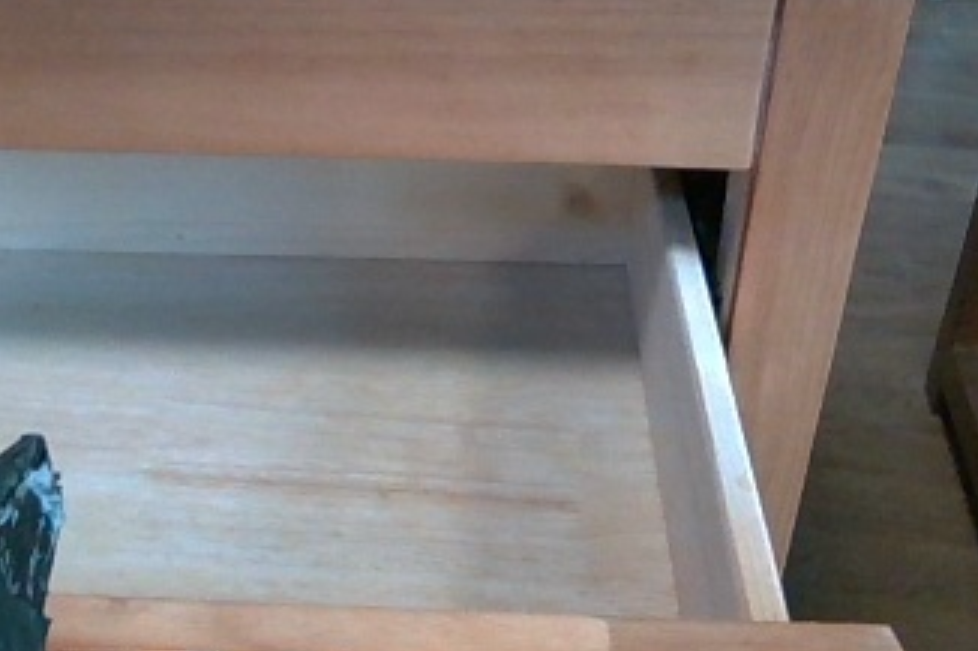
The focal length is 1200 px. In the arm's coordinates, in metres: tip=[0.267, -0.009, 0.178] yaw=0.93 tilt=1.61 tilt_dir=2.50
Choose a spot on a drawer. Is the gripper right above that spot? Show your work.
Drawer: at (469, 514)
Going straight down, the gripper lands: below the picture
Gap right in the picture ≈ 0.001 m
Gap up in the picture ≈ 0.226 m
Picture right, in the arm's axes = (cos(yaw), sin(yaw)) = (cos(0.93), sin(0.93)) = (0.598, 0.802)
Picture up, in the arm's axes = (-sin(yaw), cos(yaw)) = (-0.802, 0.598)
Move = gap right × picture right + gap up × picture up = 0.001 × (0.598, 0.802) + 0.226 × (-0.802, 0.598) = (-0.181, 0.136) m
Target = tip + move = (0.267, -0.009) + (-0.181, 0.136) = (0.086, 0.127) m
Distance to move = √((-0.181)² + 0.136²) = 0.226 m
Lined up (within 0.02 m)? 0.226 ≥ 0.02, so no
